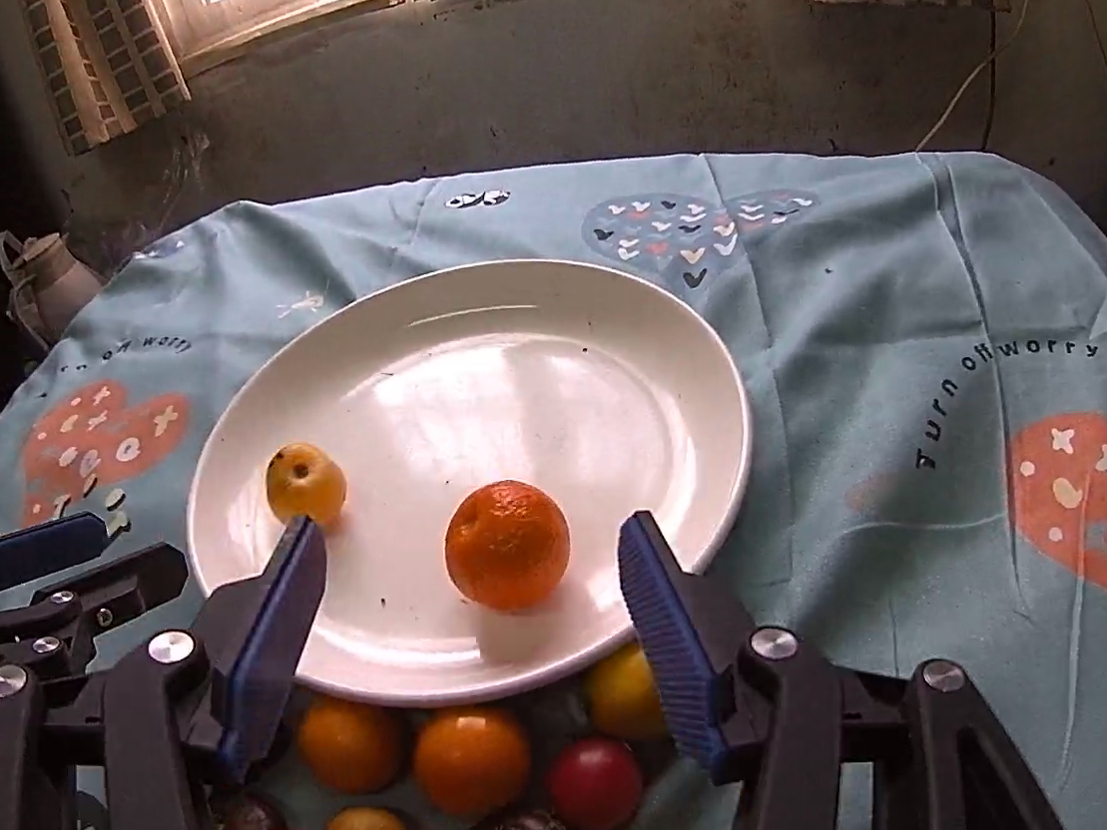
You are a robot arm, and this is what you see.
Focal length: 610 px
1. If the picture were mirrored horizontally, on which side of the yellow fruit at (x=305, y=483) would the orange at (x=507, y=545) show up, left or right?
Left.
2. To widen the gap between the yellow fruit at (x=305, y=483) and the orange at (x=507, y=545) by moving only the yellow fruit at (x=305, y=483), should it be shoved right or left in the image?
Left.
